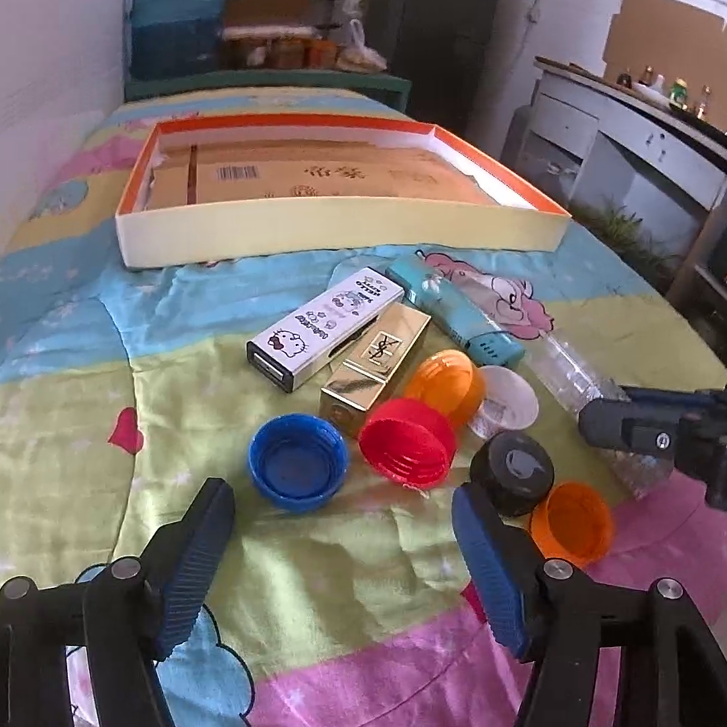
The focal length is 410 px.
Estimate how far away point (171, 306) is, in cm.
17.5
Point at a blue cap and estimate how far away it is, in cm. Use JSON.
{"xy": [296, 454], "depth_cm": 13.0}
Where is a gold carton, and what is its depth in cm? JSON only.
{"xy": [366, 374], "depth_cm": 14.3}
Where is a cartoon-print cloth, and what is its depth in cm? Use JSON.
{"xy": [341, 654], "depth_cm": 9.3}
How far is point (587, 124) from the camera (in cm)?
102.0
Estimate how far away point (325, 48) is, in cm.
89.3
